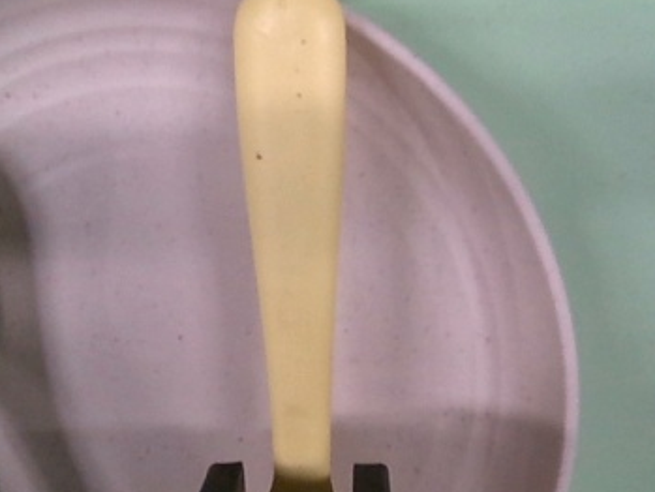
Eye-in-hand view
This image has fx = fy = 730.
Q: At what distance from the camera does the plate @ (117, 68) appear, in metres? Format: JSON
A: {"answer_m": 0.169}
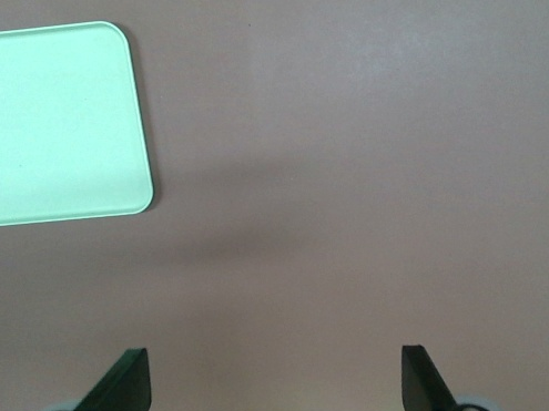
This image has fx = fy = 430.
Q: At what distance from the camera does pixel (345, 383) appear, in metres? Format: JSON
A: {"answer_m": 0.684}
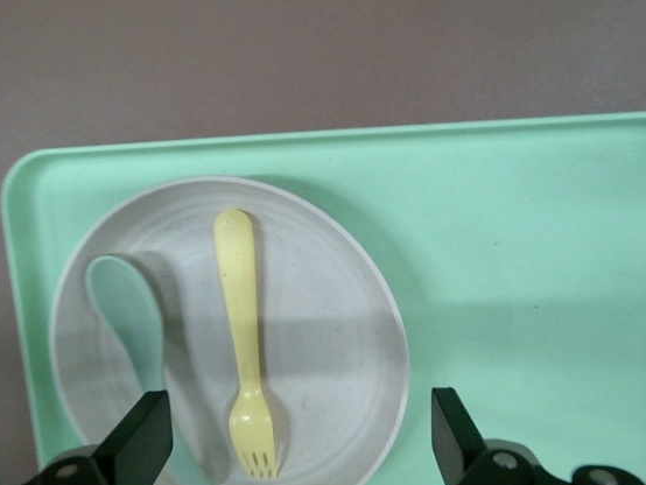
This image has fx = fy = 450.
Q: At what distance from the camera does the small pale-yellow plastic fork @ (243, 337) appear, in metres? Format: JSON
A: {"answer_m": 0.252}
